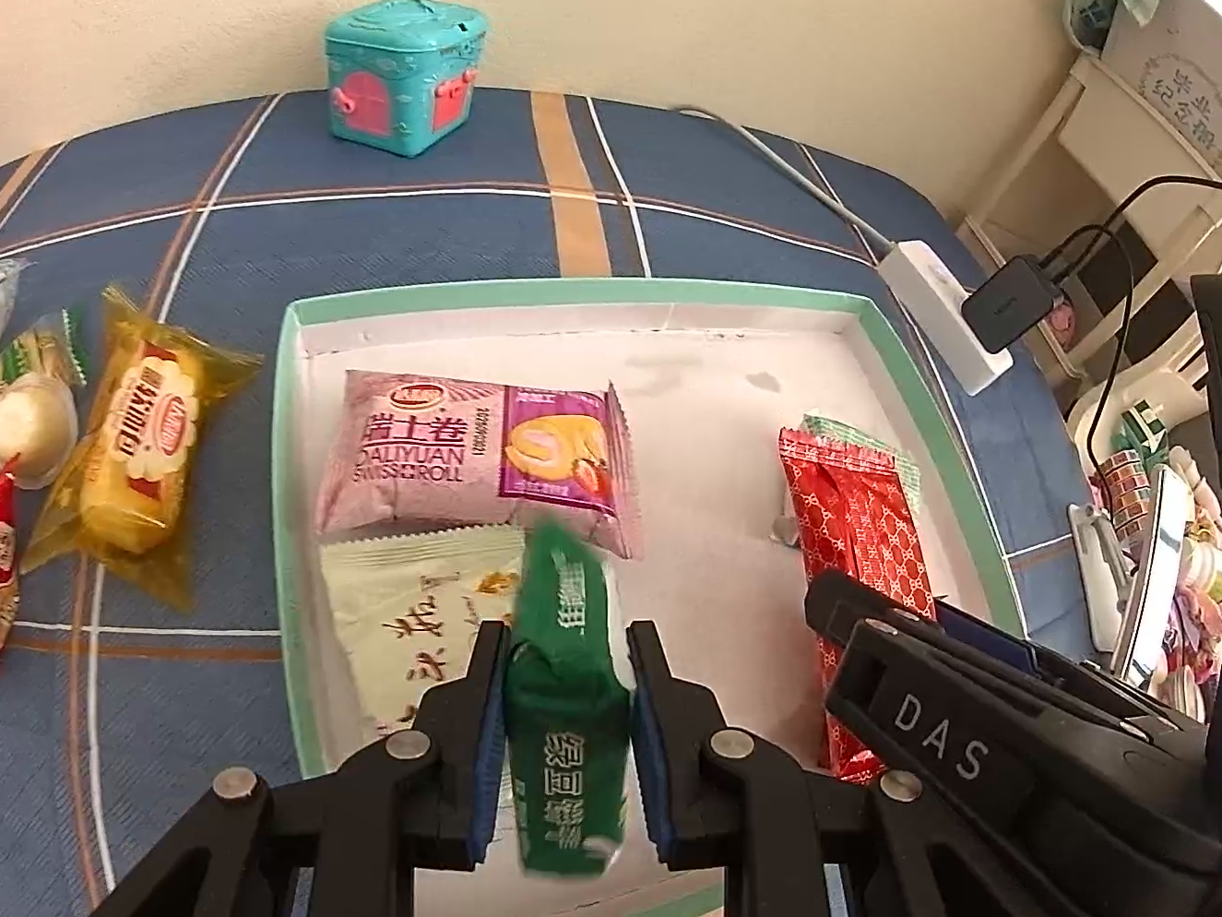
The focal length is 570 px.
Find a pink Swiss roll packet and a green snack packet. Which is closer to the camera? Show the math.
Pink Swiss roll packet: pixel (426, 451), depth: about 16.9 cm
Green snack packet: pixel (569, 746), depth: about 8.7 cm
Comparison: 8.7 < 16.9
Answer: green snack packet
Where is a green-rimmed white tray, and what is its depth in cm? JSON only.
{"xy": [283, 460], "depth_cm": 16.9}
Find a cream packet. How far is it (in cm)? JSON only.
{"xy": [417, 617], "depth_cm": 16.5}
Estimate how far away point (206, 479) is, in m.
0.186
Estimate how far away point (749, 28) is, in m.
0.315
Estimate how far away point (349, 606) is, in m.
0.166
